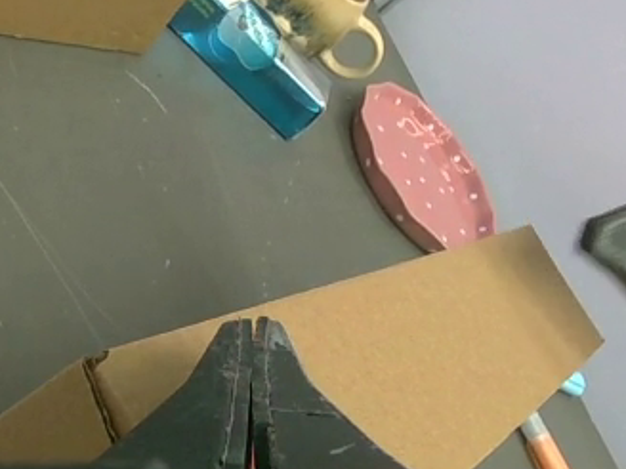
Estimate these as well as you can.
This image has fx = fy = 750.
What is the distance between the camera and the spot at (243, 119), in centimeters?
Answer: 56.3 centimeters
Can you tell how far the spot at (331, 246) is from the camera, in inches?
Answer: 22.3 inches
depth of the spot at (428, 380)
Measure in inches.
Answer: 8.4 inches
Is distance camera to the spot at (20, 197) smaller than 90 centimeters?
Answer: yes
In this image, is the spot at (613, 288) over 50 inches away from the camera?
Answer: no
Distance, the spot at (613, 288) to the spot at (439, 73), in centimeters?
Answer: 31.8 centimeters
